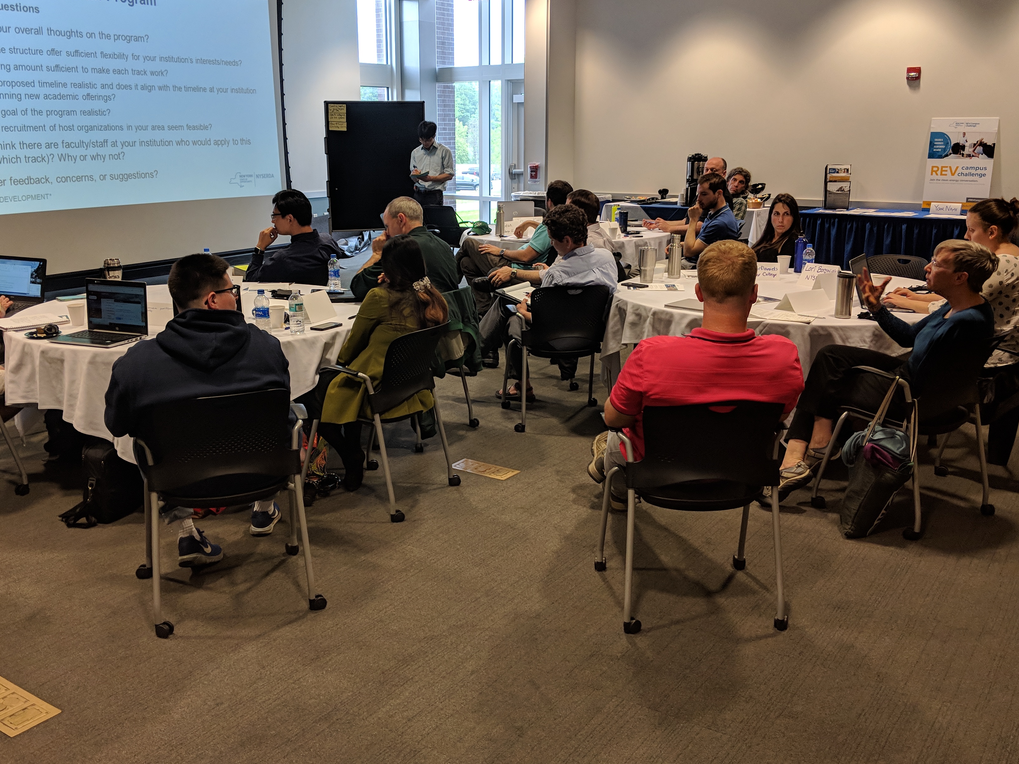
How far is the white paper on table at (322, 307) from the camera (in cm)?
409.4
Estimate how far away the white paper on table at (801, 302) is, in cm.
420.7
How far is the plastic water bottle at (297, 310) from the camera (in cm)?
408.2
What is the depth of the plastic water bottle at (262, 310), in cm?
403.9
